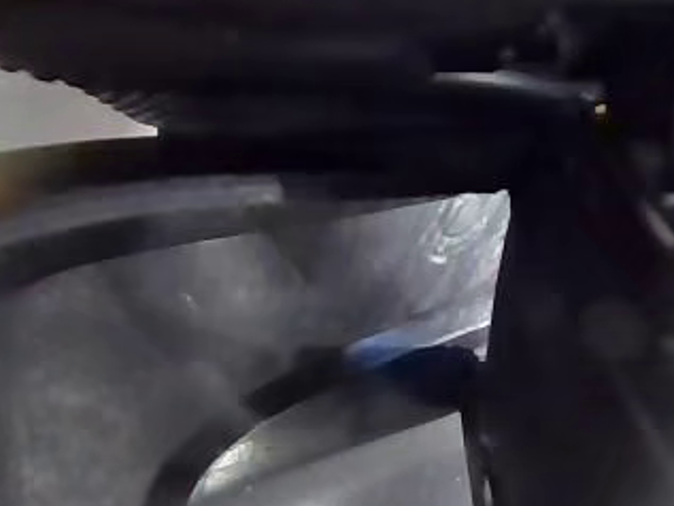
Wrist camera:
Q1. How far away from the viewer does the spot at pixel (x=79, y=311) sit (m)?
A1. 0.078 m, roughly.

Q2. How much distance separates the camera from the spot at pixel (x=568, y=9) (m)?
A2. Maybe 0.048 m.

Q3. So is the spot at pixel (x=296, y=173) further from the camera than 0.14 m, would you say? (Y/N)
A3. N

